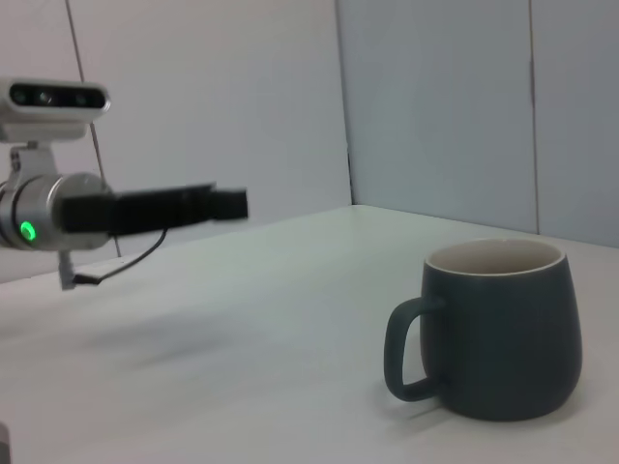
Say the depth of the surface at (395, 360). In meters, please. 0.324 meters, roughly.
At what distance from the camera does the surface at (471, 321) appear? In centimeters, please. It's about 32.5 centimeters away.
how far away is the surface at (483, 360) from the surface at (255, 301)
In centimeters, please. Straight line: 30.5 centimeters.
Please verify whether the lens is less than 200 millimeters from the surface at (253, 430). No
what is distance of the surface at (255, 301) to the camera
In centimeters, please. About 59.1 centimeters from the camera.
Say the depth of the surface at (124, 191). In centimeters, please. It's about 83.8 centimeters away.
